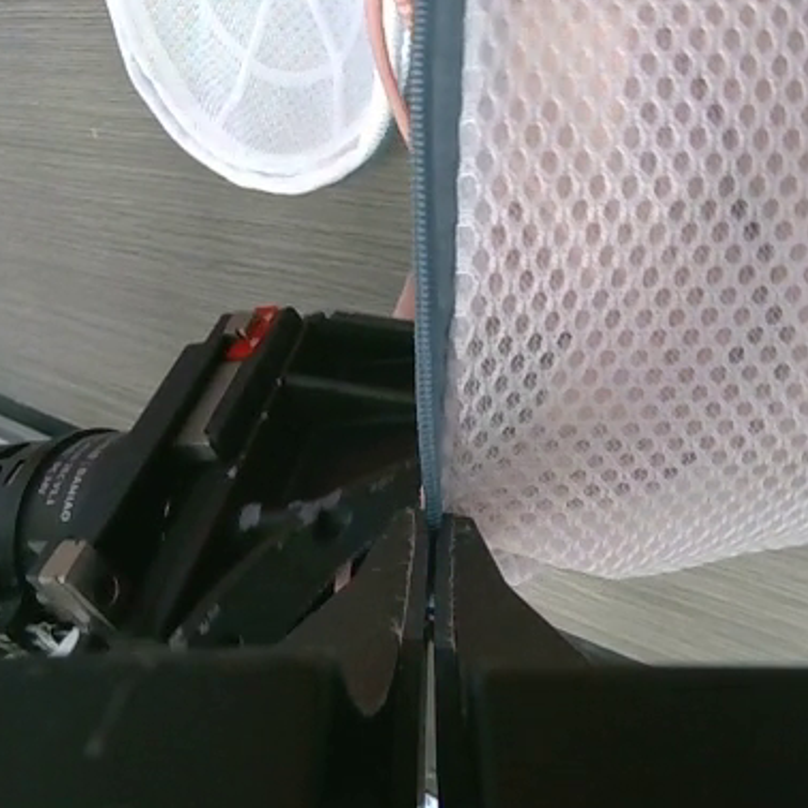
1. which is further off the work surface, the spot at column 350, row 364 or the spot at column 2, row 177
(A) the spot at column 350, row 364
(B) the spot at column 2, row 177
(A)
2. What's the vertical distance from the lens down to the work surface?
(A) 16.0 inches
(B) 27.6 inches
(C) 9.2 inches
(C)
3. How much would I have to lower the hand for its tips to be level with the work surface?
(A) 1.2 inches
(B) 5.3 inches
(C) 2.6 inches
(B)
